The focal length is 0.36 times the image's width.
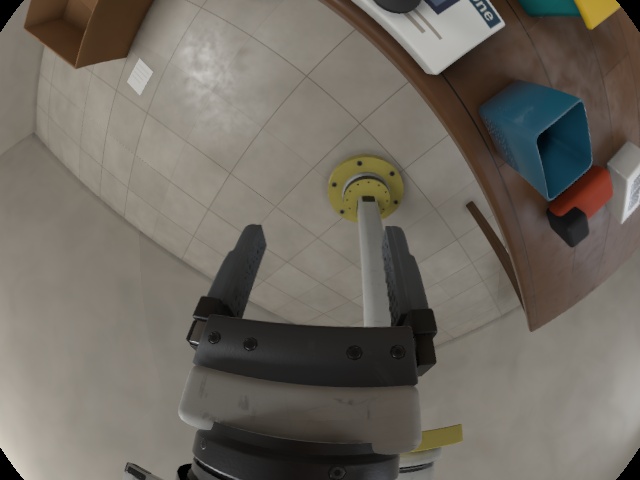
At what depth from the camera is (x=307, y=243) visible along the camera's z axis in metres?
1.349

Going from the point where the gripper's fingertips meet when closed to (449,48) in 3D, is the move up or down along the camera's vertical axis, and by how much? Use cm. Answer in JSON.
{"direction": "up", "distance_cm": 16.8}

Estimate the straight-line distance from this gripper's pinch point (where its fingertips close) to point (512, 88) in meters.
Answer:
0.260

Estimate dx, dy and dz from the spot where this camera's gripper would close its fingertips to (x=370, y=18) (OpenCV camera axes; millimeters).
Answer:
(46, -206, 10)

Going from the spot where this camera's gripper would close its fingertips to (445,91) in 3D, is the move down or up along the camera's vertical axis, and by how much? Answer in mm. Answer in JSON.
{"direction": "up", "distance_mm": 152}

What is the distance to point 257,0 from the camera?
0.520 m

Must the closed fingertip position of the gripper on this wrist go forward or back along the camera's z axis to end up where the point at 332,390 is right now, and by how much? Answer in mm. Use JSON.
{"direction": "back", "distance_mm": 78}

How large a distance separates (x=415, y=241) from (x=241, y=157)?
3.455 feet

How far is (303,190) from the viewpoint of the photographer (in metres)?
1.115

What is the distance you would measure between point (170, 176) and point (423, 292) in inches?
55.30

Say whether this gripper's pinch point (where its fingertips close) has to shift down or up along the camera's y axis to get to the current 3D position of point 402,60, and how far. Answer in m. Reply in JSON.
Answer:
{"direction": "up", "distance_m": 0.174}

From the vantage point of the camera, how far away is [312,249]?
1.378 m

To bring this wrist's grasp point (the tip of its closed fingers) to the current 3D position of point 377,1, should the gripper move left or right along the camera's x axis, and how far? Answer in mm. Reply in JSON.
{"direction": "right", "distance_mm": 45}

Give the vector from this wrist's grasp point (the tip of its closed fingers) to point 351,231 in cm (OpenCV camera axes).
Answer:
(17.3, -4.5, 113.2)

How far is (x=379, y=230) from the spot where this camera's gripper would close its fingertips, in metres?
0.700

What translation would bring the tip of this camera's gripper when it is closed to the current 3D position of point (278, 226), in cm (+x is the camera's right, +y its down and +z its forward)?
(-23.5, -7.4, 115.0)

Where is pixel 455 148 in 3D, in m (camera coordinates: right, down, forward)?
(0.628, -0.424, 0.879)

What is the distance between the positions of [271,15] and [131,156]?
110.6cm

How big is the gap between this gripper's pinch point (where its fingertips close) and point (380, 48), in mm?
205

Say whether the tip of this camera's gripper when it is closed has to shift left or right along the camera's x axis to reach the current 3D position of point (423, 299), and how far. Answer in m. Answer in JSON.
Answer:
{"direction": "right", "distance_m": 0.040}
